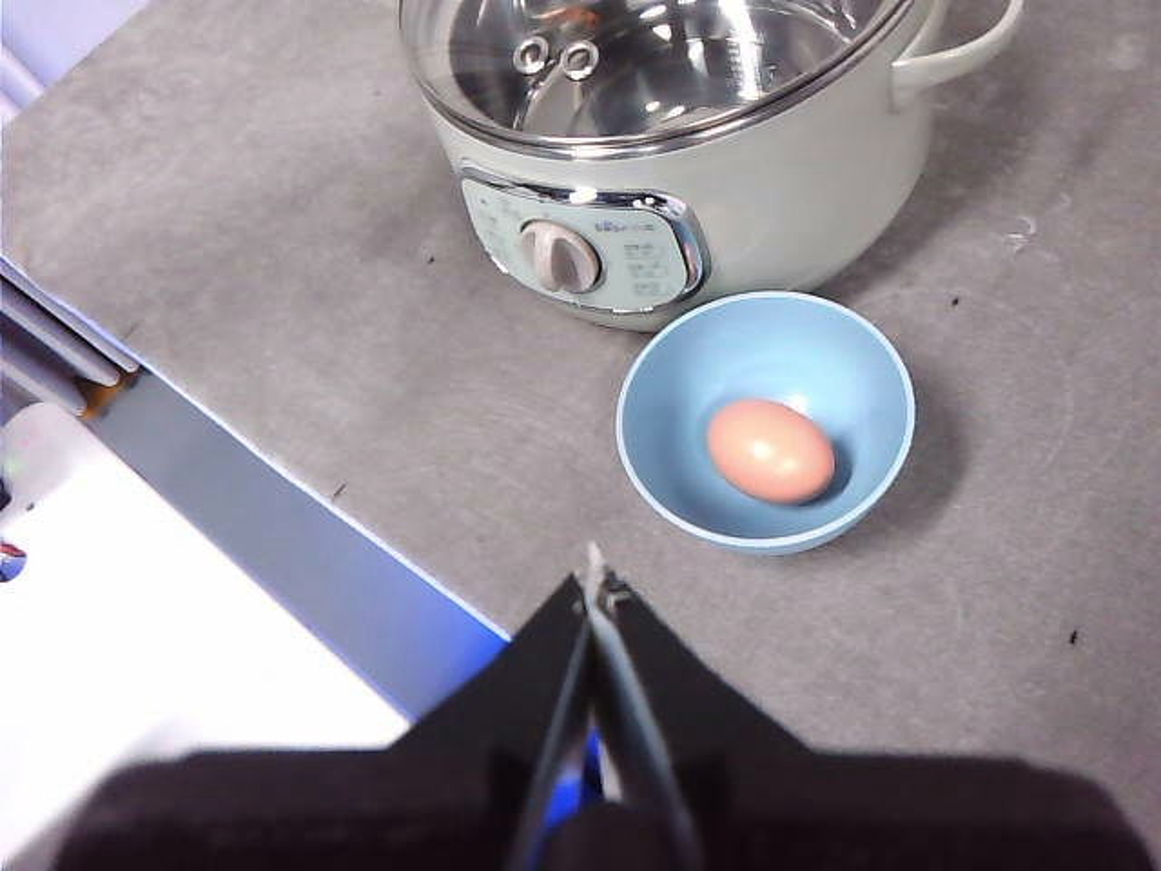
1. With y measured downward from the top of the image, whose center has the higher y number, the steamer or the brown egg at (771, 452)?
The brown egg.
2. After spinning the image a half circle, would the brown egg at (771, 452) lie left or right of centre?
Left.
